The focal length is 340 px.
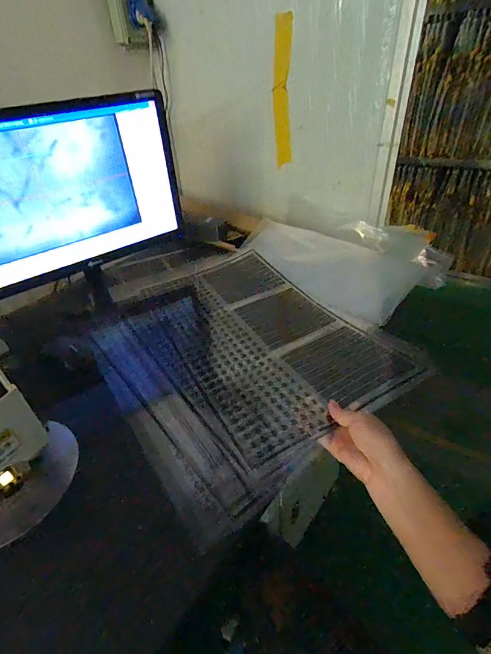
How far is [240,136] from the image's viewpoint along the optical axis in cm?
103.6

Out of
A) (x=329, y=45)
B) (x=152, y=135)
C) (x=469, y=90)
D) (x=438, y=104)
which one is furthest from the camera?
(x=438, y=104)

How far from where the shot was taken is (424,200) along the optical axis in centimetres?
234.5

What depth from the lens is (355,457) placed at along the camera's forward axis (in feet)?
1.27

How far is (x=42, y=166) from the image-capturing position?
0.60 meters

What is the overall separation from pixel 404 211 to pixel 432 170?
0.36 metres

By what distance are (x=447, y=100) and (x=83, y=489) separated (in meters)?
2.53

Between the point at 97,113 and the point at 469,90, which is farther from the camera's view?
the point at 469,90

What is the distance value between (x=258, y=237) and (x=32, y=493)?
73.3 cm

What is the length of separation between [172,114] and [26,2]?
443 millimetres

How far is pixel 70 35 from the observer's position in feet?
2.82

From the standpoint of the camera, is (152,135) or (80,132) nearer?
(80,132)

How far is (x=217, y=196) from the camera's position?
3.942 ft

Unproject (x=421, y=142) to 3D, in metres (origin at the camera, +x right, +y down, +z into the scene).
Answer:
(1.114, -1.167, 2.163)

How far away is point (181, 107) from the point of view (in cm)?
110.3

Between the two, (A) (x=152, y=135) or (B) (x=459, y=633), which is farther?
(A) (x=152, y=135)

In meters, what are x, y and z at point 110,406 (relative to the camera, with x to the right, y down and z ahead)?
(-0.207, 0.122, 0.522)

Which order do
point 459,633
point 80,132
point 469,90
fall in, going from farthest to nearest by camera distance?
point 469,90 > point 80,132 > point 459,633

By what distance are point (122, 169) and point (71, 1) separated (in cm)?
52.9

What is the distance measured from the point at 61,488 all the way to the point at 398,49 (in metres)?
0.98

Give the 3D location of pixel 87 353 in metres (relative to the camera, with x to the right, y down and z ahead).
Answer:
(-0.289, 0.049, 0.626)

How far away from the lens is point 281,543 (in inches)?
16.06

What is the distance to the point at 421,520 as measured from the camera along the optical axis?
343 mm
